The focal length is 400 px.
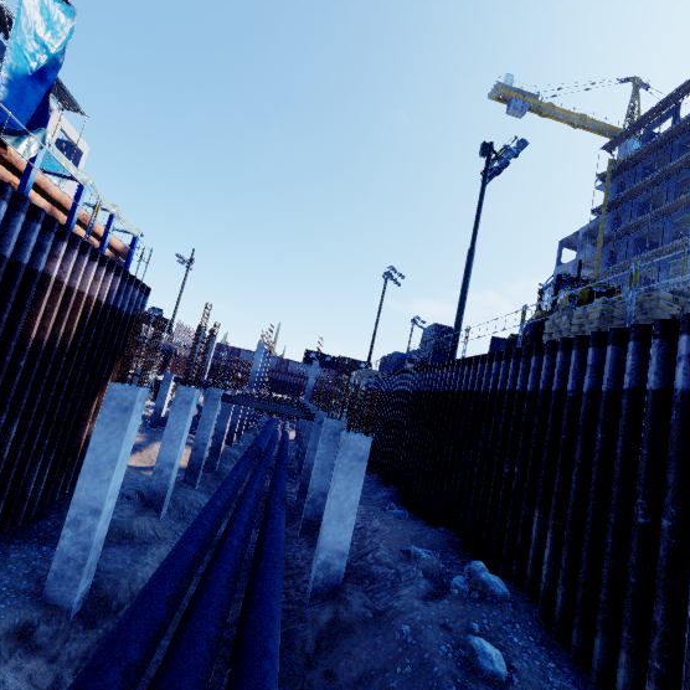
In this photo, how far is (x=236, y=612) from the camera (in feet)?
28.3

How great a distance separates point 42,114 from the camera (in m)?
22.2

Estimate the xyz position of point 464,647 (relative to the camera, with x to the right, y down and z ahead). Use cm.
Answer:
(195, 488, 642)

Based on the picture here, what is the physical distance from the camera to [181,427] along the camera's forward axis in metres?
13.0

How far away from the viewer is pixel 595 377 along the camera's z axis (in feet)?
26.1

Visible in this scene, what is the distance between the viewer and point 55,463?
37.7ft

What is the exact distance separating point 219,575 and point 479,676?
4521 millimetres

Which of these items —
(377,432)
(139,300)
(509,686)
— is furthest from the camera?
(377,432)

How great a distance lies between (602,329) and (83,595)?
12706mm

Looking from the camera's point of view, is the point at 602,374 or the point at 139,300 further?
the point at 139,300

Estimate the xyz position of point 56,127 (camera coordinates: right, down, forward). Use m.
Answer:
(-18.72, -14.17, 26.17)

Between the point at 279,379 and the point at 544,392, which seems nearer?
the point at 544,392

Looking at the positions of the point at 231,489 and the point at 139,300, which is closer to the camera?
the point at 231,489

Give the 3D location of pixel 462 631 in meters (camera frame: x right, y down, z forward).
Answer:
(2.07, 5.01, 6.95)

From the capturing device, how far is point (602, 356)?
797 centimetres

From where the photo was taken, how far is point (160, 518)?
12.7 metres

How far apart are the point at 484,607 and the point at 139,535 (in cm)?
925

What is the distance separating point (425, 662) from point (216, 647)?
3.23 m

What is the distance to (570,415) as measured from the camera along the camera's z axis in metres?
8.38

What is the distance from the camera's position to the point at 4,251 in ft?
25.5

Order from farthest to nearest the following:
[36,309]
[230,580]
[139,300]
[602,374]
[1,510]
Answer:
[139,300] → [1,510] → [36,309] → [602,374] → [230,580]

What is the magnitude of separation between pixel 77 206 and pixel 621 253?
47.0 meters

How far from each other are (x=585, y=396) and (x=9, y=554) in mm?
12924
